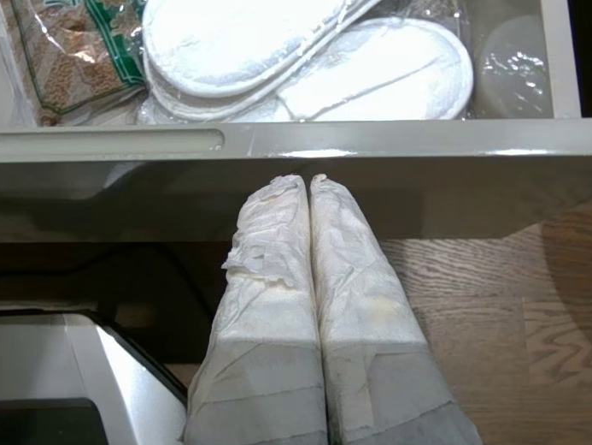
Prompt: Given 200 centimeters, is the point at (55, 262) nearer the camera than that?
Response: Yes

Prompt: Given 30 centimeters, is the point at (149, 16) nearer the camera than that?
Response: No

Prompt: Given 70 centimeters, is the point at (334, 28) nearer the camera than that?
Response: Yes

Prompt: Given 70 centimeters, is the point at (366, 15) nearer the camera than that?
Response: Yes

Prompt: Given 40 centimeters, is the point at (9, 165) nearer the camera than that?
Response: Yes

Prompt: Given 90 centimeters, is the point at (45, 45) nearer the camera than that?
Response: Yes

